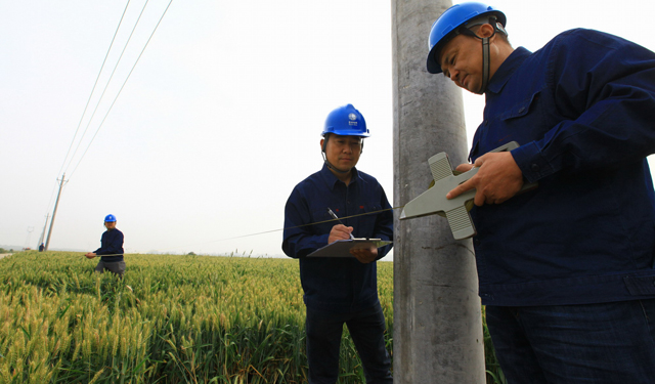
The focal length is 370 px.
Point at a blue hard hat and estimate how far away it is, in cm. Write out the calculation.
Location: (346, 122)
Edges: (325, 120), (365, 125)
Size in the image = √((365 − 325)² + (125 − 120)²) = 40 px
Actual size ≈ 22.0 cm
Distance from the camera = focal length × actual size / size in the image = 370 × 22.0 / 40 = 203.5 cm
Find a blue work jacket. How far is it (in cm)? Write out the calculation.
Location: (315, 233)
Edges: (324, 165), (337, 312)
Size in the image = √((337 − 324)² + (312 − 165)²) = 148 px
Actual size ≈ 76.5 cm
Distance from the camera = focal length × actual size / size in the image = 370 × 76.5 / 148 = 191.2 cm
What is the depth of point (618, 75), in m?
0.964
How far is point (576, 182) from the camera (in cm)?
100.7
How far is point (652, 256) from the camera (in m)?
0.938
